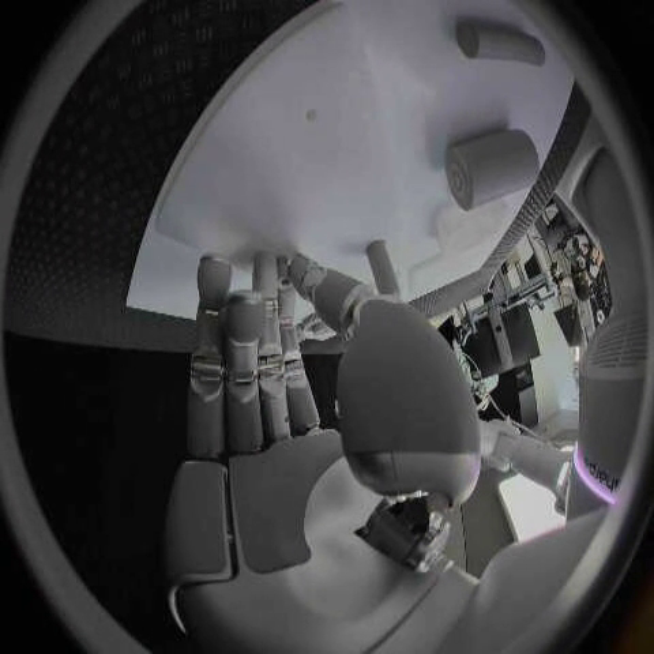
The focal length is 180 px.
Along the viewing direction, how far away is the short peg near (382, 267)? 12.6 centimeters
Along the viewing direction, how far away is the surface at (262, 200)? 8.4 centimeters
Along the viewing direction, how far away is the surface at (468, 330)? 99.0 centimeters
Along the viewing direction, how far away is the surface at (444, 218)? 13.7 centimeters
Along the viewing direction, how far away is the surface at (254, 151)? 6.1 centimeters
